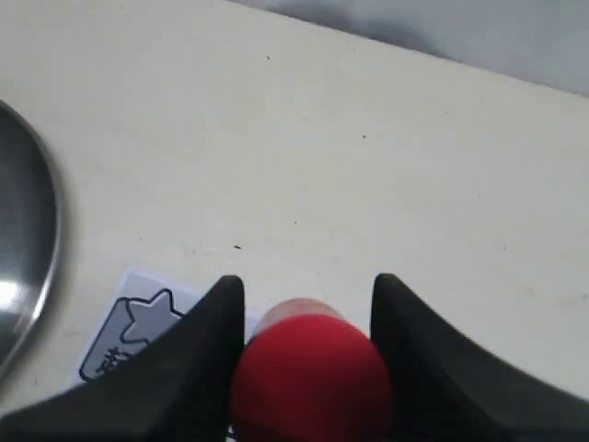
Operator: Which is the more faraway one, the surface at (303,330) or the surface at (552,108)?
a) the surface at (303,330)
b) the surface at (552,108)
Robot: b) the surface at (552,108)
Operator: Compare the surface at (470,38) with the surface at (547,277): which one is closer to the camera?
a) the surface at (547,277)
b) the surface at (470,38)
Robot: a) the surface at (547,277)
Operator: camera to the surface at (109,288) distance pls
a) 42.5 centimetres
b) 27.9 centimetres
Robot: b) 27.9 centimetres
